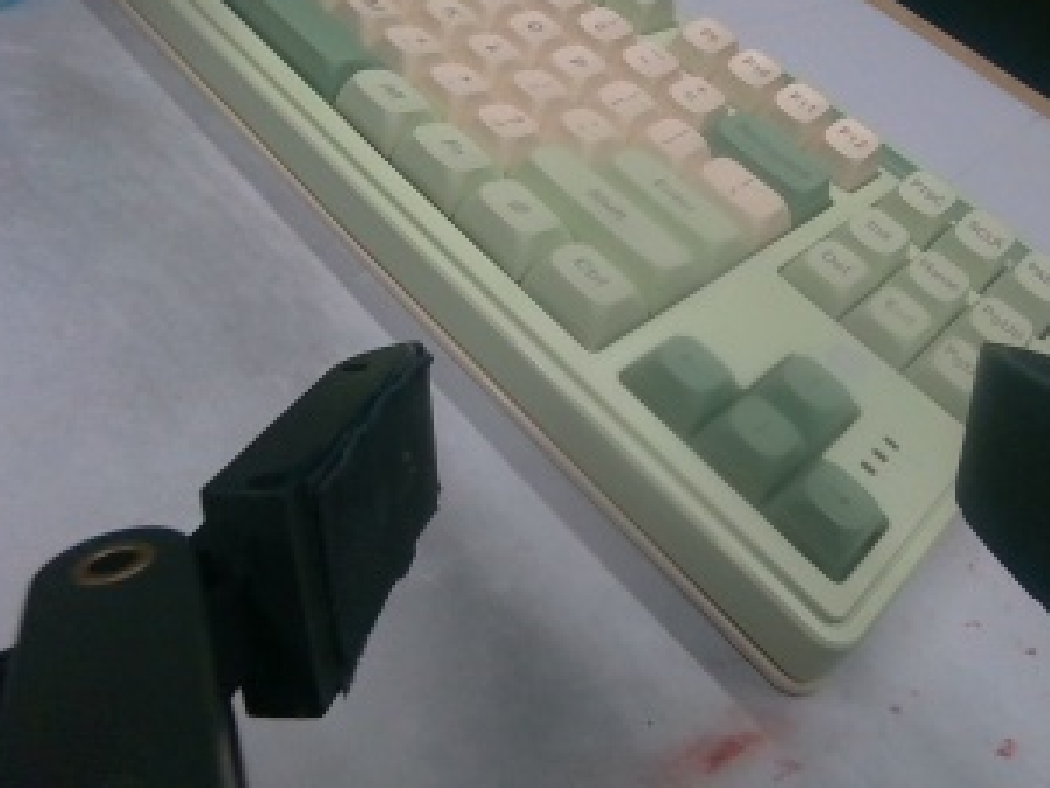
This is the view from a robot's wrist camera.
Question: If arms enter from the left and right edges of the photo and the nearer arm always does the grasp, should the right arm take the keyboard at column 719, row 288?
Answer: yes

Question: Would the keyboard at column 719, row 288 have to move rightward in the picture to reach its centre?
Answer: no

